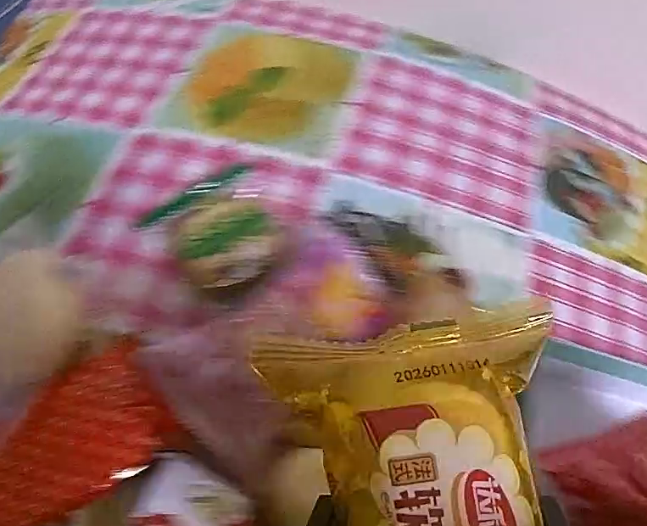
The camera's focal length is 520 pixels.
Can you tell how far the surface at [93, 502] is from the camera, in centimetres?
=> Around 18.3 cm
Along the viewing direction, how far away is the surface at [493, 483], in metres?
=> Around 0.091 m
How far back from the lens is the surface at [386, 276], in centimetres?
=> Around 26.4 cm
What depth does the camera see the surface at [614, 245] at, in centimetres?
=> Around 30.6 cm
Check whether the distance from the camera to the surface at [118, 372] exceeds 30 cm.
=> Nope
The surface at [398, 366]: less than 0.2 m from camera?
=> Yep
